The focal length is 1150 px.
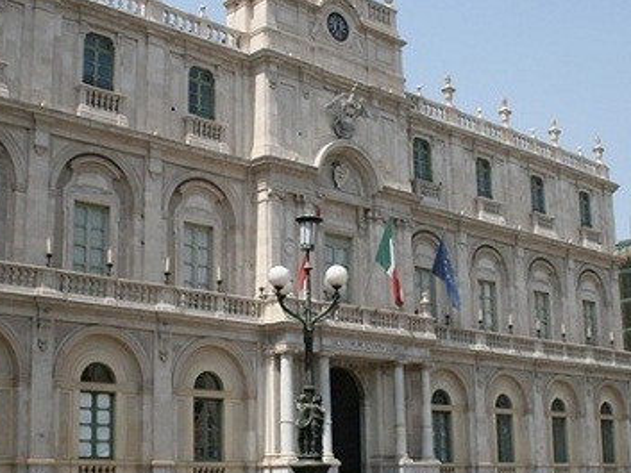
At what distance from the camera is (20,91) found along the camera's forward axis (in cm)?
3305

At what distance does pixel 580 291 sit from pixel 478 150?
30.9ft

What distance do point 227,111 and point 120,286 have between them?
26.4 ft

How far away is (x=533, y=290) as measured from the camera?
51.4 meters

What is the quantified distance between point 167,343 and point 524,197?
22796mm

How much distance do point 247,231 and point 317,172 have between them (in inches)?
132

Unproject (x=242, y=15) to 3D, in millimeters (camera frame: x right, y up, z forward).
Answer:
(-2572, 7777, 40302)

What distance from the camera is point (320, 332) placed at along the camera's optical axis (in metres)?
37.8

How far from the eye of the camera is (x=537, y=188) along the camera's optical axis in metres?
53.2

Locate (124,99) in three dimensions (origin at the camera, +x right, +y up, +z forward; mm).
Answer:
(-5951, 4283, 35627)

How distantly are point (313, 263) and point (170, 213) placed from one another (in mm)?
5776

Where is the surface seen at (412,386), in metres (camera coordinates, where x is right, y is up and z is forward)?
(3.55, -5.53, 42.46)

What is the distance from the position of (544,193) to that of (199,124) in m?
21.5

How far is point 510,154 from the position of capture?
51640 mm

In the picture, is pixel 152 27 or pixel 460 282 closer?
pixel 152 27

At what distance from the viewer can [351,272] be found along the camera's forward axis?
41430mm

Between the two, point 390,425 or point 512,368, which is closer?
point 390,425

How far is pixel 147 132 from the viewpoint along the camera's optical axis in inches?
1402

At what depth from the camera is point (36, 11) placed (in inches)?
1330

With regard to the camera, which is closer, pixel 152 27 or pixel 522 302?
pixel 152 27

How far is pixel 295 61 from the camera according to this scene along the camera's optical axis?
3992cm
